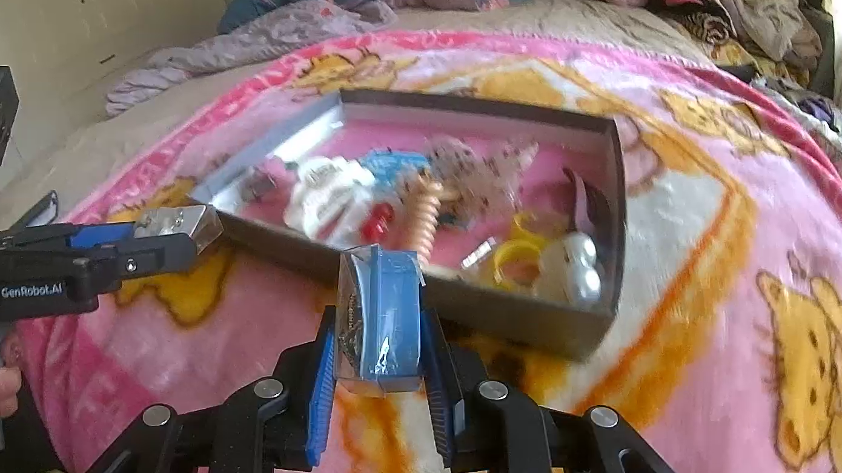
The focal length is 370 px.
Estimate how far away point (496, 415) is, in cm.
6.8
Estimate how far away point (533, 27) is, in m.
0.789
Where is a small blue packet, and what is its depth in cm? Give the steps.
Position in the image: (377, 305)
Edge pixels: (336, 319), (419, 321)
Span in pixels = √((419 − 336)² + (321 − 319)²) = 83 px
Real span ≈ 2.6 cm
Distance from the camera = focal length × real span / span in pixels = 370 × 2.6 / 83 = 11.6 cm
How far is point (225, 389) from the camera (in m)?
0.191
